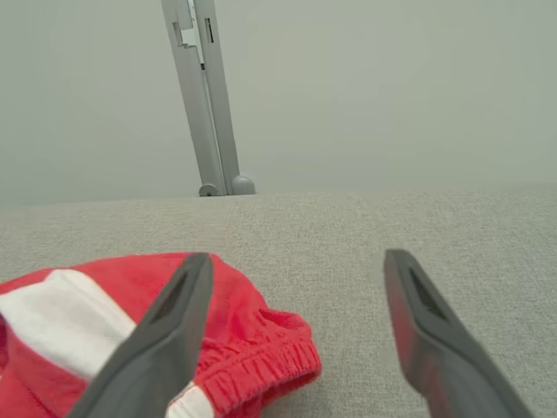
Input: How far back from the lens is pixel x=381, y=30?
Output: 649 millimeters or so.
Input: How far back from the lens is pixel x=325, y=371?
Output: 233 millimeters or so.
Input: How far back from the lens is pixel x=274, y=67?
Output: 690 millimeters or so.
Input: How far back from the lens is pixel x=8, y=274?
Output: 341 millimeters or so.
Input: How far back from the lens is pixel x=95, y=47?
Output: 682 millimeters or so.
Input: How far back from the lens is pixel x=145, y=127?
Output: 739 millimeters or so.
